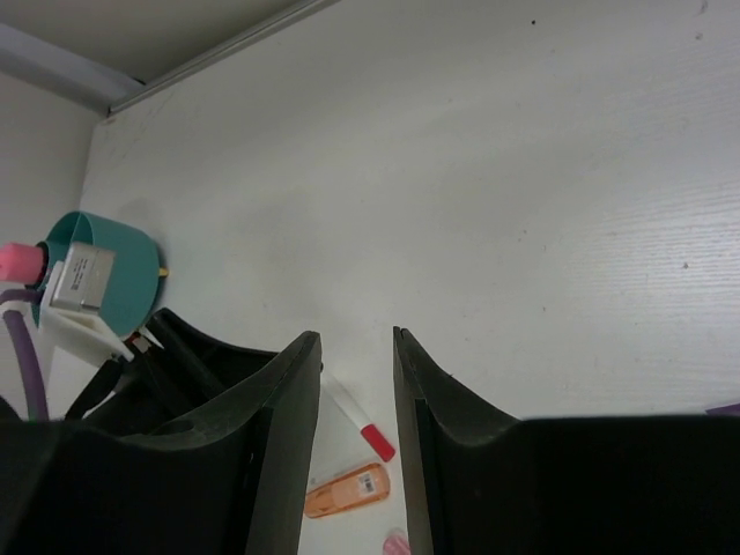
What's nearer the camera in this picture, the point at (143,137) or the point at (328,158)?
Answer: The point at (328,158) is closer.
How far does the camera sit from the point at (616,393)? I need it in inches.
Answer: That's 11.1 in.
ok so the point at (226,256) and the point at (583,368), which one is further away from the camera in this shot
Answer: The point at (226,256) is more distant.
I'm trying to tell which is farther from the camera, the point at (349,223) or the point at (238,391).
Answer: The more distant is the point at (349,223).
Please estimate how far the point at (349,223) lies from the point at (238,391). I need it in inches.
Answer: Somewhere around 13.4 in.
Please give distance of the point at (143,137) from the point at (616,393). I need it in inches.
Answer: Approximately 27.0 in.
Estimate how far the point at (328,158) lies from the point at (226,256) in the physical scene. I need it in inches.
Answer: I'd say 6.4 in.
